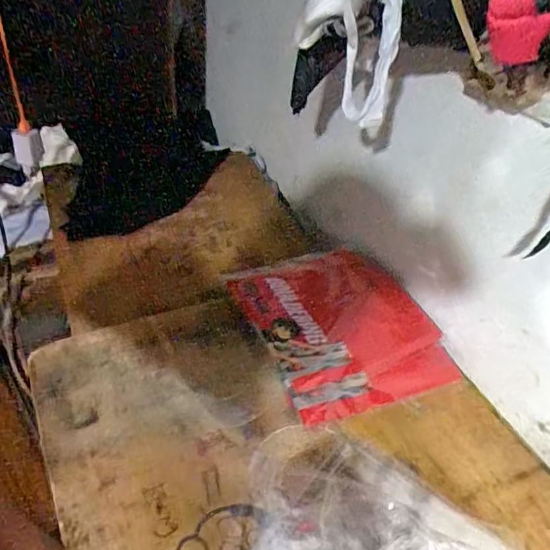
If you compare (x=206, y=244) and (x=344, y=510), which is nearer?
(x=344, y=510)

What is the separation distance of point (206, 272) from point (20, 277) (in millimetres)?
362

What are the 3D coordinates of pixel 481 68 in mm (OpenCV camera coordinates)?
(233, -233, 563)

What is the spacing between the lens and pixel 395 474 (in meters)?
0.655

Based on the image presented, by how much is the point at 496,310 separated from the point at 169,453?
0.494 metres

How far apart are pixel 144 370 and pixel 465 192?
1.740 feet

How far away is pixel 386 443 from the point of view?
687mm

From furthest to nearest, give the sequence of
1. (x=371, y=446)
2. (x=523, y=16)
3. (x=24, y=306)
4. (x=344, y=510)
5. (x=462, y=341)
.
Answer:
(x=24, y=306)
(x=462, y=341)
(x=371, y=446)
(x=344, y=510)
(x=523, y=16)

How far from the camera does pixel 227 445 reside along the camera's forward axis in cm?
65.1

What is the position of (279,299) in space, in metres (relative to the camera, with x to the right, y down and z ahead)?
(0.007, 0.039, 0.805)

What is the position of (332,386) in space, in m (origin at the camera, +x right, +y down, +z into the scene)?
(0.082, 0.160, 0.717)

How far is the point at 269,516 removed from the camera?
593mm

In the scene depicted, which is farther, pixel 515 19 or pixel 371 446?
pixel 371 446

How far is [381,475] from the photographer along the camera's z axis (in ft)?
2.131

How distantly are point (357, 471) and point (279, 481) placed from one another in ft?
0.345

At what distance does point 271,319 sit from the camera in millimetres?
776

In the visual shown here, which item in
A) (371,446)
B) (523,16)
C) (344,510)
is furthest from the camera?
(371,446)

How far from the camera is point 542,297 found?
0.654 metres

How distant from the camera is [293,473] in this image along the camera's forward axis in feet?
2.086

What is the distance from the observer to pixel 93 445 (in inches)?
24.39

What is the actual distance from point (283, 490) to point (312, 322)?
0.854 feet

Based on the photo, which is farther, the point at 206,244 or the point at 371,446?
the point at 206,244

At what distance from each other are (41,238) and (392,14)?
2.428 feet
